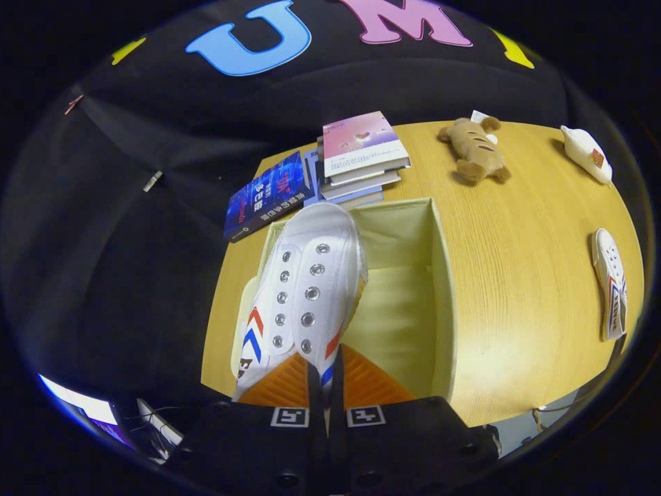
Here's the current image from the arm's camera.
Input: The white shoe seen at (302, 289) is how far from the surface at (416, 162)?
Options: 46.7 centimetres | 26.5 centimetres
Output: 46.7 centimetres
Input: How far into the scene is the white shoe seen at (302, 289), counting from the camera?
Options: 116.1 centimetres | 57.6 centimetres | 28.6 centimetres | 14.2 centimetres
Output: 14.2 centimetres
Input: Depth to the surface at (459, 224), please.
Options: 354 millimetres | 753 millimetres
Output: 354 millimetres
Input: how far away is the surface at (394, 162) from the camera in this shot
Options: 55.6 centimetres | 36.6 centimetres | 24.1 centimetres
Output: 36.6 centimetres
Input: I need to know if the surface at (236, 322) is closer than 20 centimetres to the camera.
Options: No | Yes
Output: No
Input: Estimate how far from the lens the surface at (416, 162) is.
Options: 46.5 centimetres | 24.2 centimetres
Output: 46.5 centimetres
